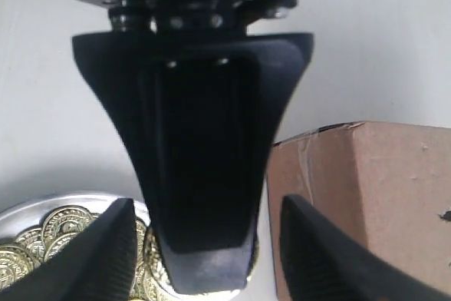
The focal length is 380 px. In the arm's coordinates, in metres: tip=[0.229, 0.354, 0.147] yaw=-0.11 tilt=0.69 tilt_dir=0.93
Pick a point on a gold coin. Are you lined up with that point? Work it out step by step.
Gold coin: pixel (68, 219)
Going straight down, the gripper lands at: (209, 225)
Gap right in the image ≈ -0.028 m
Gap up in the image ≈ -0.004 m
Image right, in the arm's axes = (cos(yaw), sin(yaw)) = (cos(-0.11), sin(-0.11)) = (0.994, -0.110)
Image up, in the arm's axes = (-sin(yaw), cos(yaw)) = (0.110, 0.994)
Move = gap right × image right + gap up × image up = -0.028 × (0.994, -0.110) + (-0.004) × (0.110, 0.994) = (-0.028, -0.001) m
Goal = tip + move = (0.229, 0.354) + (-0.028, -0.001) = (0.201, 0.353) m
Length of the move = √((-0.028)² + (-0.001)²) = 0.028 m
Lined up (within 0.02 m)? 0.028 ≥ 0.02, so no
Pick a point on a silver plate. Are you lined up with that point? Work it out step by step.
Silver plate: pixel (4, 226)
Going straight down, the gripper lands at: (209, 225)
Gap right in the image ≈ -0.064 m
Gap up in the image ≈ -0.008 m
Image right, in the arm's axes = (cos(yaw), sin(yaw)) = (cos(-0.11), sin(-0.11)) = (0.994, -0.110)
Image up, in the arm's axes = (-sin(yaw), cos(yaw)) = (0.110, 0.994)
Move = gap right × image right + gap up × image up = -0.064 × (0.994, -0.110) + (-0.008) × (0.110, 0.994) = (-0.064, -0.001) m
Goal = tip + move = (0.229, 0.354) + (-0.064, -0.001) = (0.165, 0.353) m
Length of the move = √((-0.064)² + (-0.001)²) = 0.064 m
Lined up (within 0.02 m)? 0.064 ≥ 0.02, so no
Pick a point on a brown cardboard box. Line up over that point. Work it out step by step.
Brown cardboard box: pixel (376, 178)
Going straight down, the gripper lands at: (209, 225)
Gap right in the image ≈ 0.150 m
Gap up in the image ≈ 0.025 m
Image right, in the arm's axes = (cos(yaw), sin(yaw)) = (cos(-0.11), sin(-0.11)) = (0.994, -0.110)
Image up, in the arm's axes = (-sin(yaw), cos(yaw)) = (0.110, 0.994)
Move = gap right × image right + gap up × image up = 0.150 × (0.994, -0.110) + 0.025 × (0.110, 0.994) = (0.152, 0.008) m
Goal = tip + move = (0.229, 0.354) + (0.152, 0.008) = (0.381, 0.362) m
Length of the move = √(0.152² + 0.008²) = 0.152 m
Lined up before the move (within 0.02 m)? 0.152 ≥ 0.02, so no
